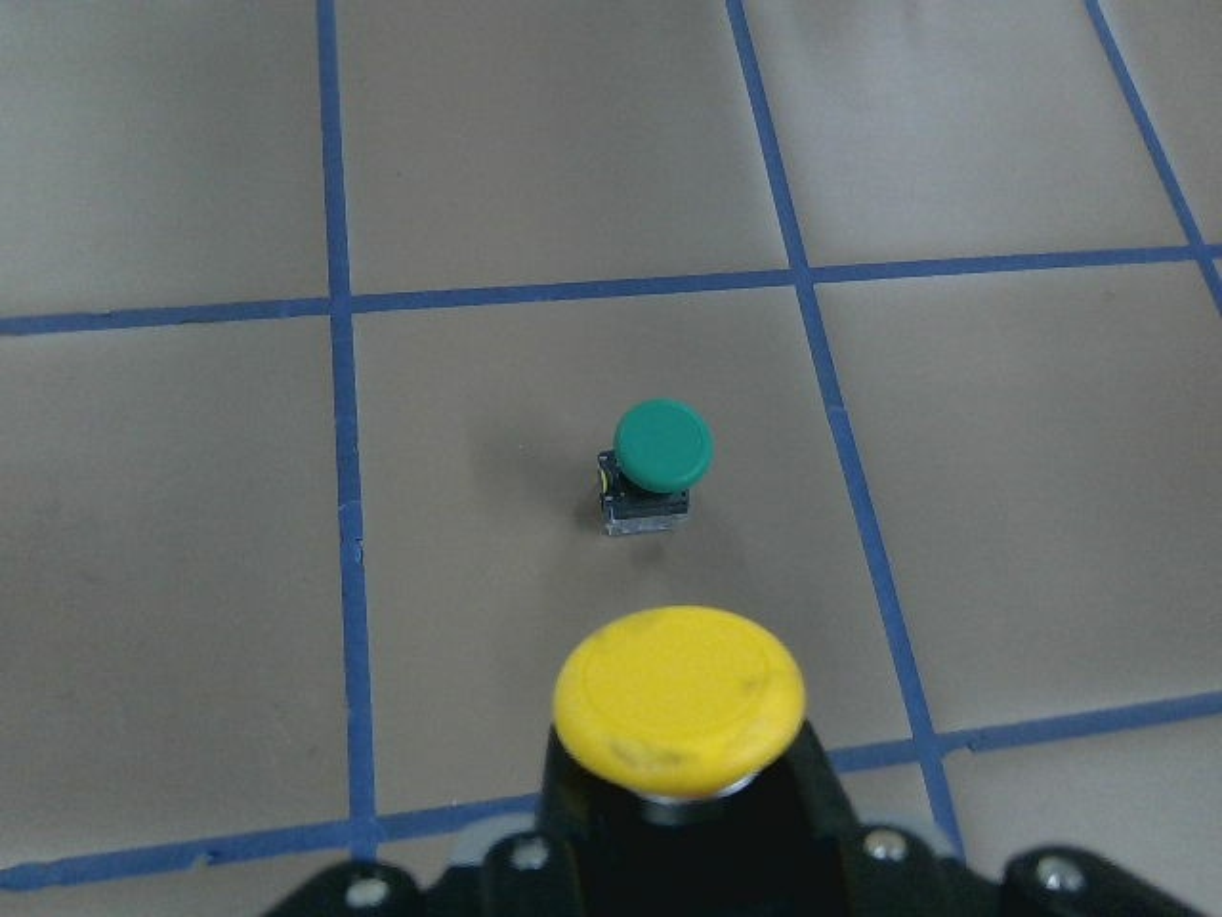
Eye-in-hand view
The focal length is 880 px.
Dragging both straight at the camera, does the green-capped button located at (663, 440) reach it after the yellow cap located at (680, 698)?
Answer:
yes
If this were one lens of a stereo pair, which would show the larger disparity between left and right images: the yellow cap located at (680, 698) or the green-capped button located at (663, 440)?
Answer:
the yellow cap
